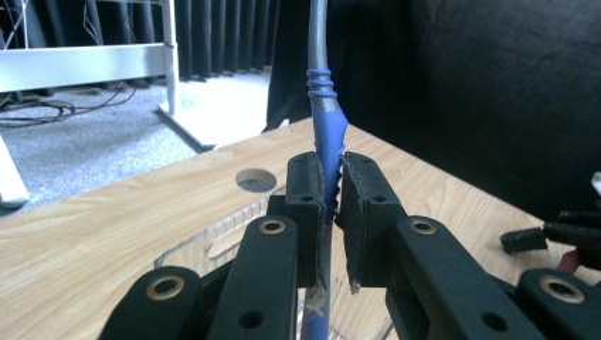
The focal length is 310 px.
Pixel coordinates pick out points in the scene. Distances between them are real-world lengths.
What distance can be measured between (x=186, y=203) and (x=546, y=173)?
117.2 cm

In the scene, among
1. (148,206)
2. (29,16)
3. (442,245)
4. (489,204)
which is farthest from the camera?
(29,16)

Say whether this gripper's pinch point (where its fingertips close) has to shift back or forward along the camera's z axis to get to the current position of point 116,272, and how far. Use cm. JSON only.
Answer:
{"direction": "forward", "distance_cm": 13.4}

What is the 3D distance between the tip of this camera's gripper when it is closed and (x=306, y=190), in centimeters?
3.1

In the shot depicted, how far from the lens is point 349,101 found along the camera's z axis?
146.5 cm

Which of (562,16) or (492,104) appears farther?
(492,104)

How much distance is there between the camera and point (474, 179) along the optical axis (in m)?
1.187

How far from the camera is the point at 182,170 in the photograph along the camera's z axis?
1.216 ft

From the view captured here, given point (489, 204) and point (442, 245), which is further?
point (489, 204)

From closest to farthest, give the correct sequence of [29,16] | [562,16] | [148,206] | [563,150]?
[148,206], [562,16], [563,150], [29,16]

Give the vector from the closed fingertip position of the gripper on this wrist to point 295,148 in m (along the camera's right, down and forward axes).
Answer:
(-0.017, -0.041, 0.346)

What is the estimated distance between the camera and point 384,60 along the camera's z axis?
128.7 centimetres

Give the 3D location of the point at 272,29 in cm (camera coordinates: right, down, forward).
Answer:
(-23.0, -117.2, 254.3)

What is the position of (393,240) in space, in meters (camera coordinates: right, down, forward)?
(0.022, 0.017, 0.074)

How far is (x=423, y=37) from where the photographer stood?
3.801 ft

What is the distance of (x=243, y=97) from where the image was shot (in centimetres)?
212.7

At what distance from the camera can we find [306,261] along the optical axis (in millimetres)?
82

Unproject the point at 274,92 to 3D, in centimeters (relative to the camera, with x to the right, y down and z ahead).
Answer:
(-13.3, -39.1, 155.2)

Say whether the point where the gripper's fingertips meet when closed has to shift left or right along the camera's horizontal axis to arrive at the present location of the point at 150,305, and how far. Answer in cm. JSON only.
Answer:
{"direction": "left", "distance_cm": 3.5}

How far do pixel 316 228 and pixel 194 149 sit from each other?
1523 mm

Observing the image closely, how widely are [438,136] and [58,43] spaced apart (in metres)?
1.919

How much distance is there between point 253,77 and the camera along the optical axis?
8.149 feet

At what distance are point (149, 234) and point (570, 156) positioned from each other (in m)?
1.211

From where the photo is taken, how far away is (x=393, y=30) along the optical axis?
1227 millimetres

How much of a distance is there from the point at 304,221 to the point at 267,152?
1.192 feet

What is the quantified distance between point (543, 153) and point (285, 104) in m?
1.042

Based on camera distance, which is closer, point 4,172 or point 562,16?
point 562,16
